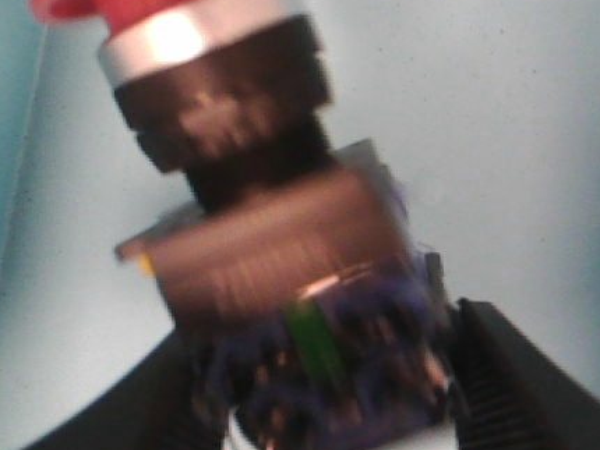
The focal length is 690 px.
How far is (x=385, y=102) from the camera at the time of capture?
20.4 cm

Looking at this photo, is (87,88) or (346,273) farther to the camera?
(87,88)

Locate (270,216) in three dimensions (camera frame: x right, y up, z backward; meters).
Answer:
(-0.004, 0.001, -0.092)

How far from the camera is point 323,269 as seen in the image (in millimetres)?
91

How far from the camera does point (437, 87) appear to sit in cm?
20.4

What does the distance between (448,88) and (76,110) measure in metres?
0.109

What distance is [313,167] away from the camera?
0.095m

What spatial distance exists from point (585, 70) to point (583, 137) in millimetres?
21

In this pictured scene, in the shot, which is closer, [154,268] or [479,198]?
[154,268]

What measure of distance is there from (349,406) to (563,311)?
0.128 metres

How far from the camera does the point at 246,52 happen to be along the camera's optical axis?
9.2 centimetres

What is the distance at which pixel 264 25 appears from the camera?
93 mm

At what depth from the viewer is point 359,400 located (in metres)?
0.093

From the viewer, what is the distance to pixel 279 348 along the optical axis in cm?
9.2

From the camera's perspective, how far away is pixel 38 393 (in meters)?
0.192

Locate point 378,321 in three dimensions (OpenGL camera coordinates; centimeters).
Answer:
(1.1, -1.3, -9.2)

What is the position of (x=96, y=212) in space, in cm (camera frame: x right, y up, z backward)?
(-5.6, 0.4, -19.4)

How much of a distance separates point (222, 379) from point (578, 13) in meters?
0.171

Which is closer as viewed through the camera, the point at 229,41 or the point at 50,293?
the point at 229,41

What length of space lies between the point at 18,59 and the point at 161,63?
4.54 inches
